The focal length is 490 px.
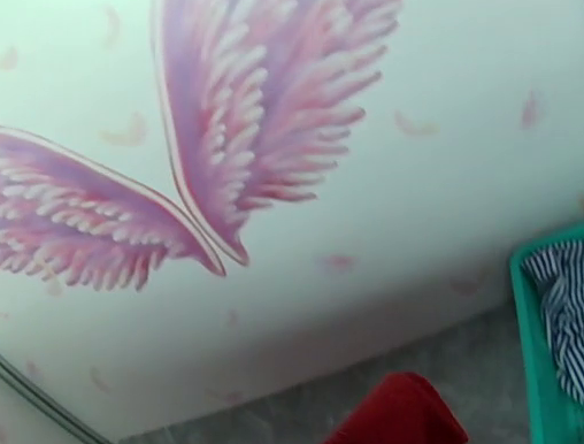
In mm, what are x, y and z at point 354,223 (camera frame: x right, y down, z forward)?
(83, 2, 641)

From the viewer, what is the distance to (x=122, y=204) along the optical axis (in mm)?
640

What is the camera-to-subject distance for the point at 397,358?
2.449 feet

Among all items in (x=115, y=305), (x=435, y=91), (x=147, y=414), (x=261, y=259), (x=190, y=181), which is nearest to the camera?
(x=435, y=91)

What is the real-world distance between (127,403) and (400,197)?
684 millimetres

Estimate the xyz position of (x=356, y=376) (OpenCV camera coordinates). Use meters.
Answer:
(0.106, 0.252, 0.764)

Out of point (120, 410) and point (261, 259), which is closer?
point (261, 259)

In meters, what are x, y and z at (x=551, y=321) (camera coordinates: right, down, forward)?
(0.329, 0.121, 0.542)

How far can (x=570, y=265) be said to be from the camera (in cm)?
57.0

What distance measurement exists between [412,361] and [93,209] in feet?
1.743

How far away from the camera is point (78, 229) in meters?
0.667

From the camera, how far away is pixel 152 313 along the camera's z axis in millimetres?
753

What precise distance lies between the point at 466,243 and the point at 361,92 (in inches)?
10.41

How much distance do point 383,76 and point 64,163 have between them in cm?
42.9

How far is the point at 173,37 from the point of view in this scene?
51.5cm

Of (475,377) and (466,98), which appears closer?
(466,98)

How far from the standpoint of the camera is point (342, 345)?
772mm

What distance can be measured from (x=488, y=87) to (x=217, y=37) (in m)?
0.318

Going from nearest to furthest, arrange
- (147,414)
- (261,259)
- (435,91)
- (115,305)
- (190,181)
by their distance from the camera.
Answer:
(435,91)
(190,181)
(261,259)
(115,305)
(147,414)

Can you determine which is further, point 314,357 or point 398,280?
point 314,357

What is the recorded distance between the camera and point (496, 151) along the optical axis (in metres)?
0.569

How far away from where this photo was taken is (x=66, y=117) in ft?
1.867

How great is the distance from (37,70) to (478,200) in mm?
603
